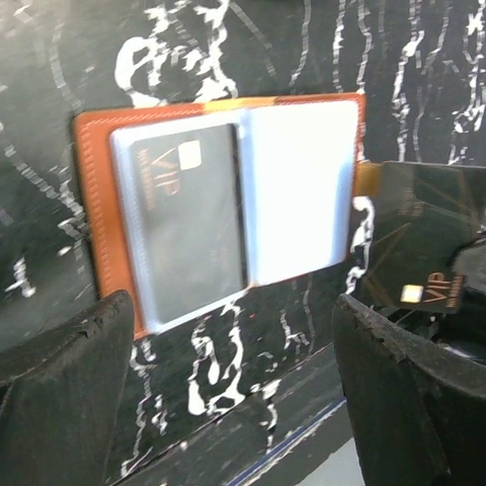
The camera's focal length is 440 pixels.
The left/right gap between the gripper fingers and the dark card @ column 429, row 201 measures 99 millimetres to the right.
Measured along the approach axis, the fingertips are short of the dark card @ column 429, row 201 by 77 millimetres.
